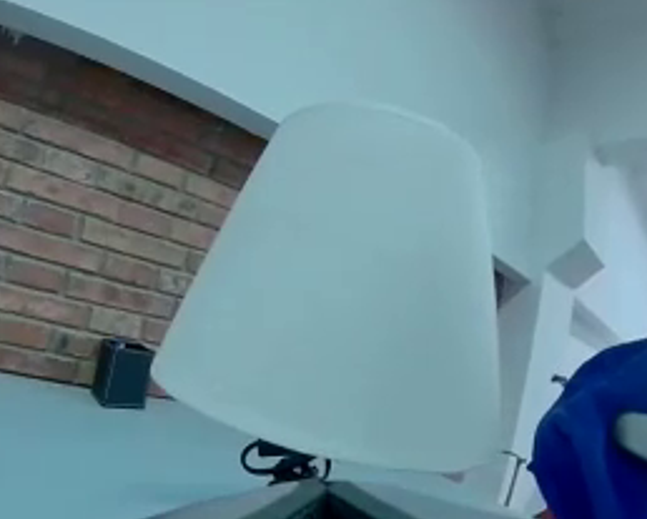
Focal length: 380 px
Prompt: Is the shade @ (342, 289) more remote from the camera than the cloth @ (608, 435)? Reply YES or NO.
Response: NO

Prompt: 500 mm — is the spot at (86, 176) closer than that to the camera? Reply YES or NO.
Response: NO

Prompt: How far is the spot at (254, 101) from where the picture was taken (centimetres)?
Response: 82.8 cm

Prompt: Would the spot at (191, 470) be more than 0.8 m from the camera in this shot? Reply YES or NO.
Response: NO

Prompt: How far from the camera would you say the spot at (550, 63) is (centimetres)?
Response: 188.8 cm

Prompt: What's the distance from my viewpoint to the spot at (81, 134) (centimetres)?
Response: 73.4 cm

